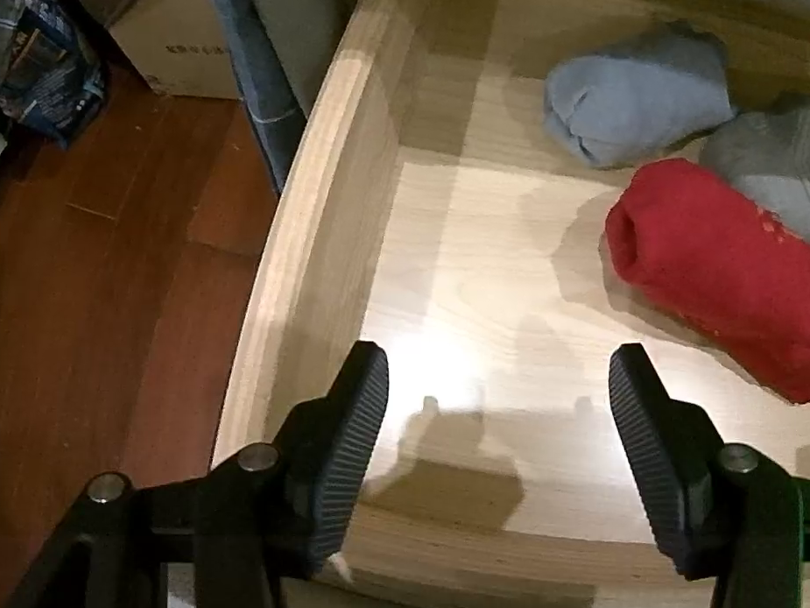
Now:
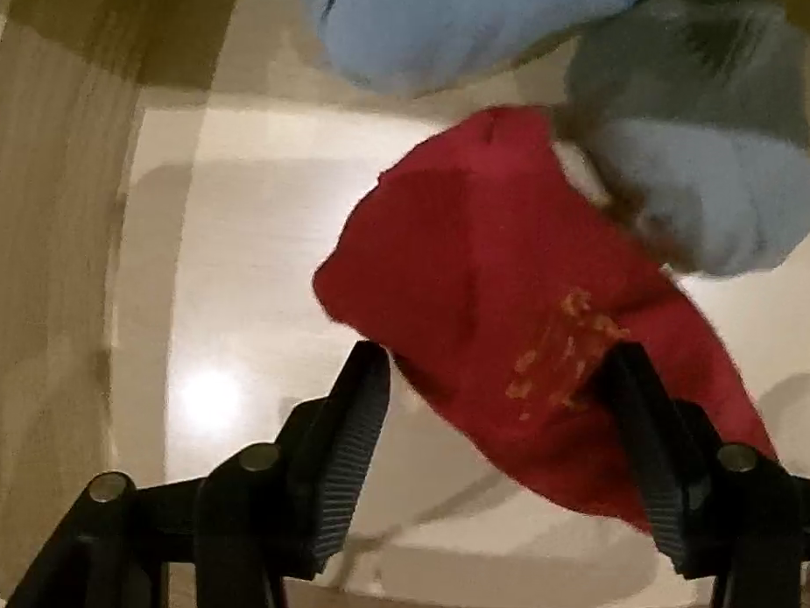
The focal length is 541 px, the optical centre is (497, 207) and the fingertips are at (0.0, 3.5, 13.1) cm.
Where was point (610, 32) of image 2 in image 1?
[728, 131]
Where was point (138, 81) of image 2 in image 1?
[399, 142]
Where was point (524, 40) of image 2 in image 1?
[683, 133]
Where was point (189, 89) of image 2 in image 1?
[443, 151]
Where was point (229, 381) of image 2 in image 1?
[469, 355]
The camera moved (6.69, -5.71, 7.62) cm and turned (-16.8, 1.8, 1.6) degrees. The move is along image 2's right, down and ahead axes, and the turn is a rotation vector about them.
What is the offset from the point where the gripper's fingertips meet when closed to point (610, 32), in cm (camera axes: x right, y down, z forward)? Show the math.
In image 1: (728, 131)
Lens distortion: too large to triangulate
Depth ≈ 14.0 cm
Right of the camera ≈ 3.1 cm
Down from the camera ≈ -4.8 cm
From the fingertips = (right, down, depth) − fingertips = (3.1, -4.8, 14.0) − (0.0, 3.5, 13.1) = (3.1, -8.3, 0.9) cm
Would the fingertips close on that exact spot? no
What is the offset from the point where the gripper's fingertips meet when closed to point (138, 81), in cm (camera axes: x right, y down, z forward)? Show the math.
In image 1: (399, 142)
Lens distortion: too large to triangulate
Depth ≈ 15.0 cm
Right of the camera ≈ -12.1 cm
Down from the camera ≈ -4.3 cm
From the fingertips = (right, down, depth) − fingertips = (-12.1, -4.3, 15.0) − (0.0, 3.5, 13.1) = (-12.1, -7.8, 1.9) cm
Would the fingertips close on that exact spot? no
